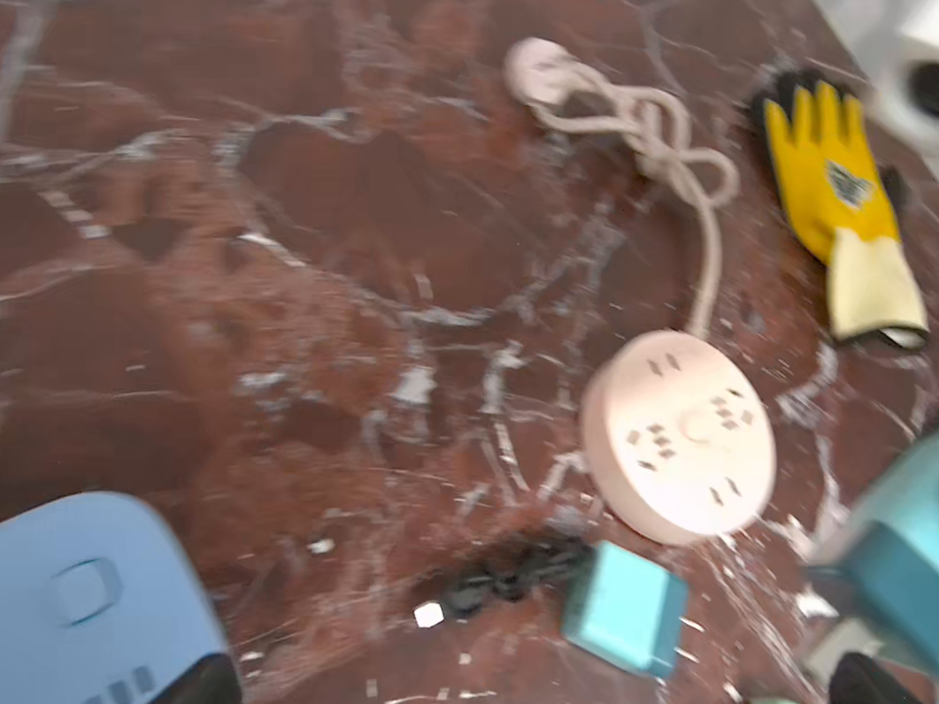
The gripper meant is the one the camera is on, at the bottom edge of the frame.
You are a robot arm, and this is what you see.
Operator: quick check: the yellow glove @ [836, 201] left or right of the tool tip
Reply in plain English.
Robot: I'm going with right.
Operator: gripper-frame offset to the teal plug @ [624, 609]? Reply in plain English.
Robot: Go 39 mm right, 118 mm down and 117 mm forward.
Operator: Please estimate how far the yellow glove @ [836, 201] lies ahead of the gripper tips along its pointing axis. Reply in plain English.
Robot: The yellow glove @ [836, 201]: 374 mm.
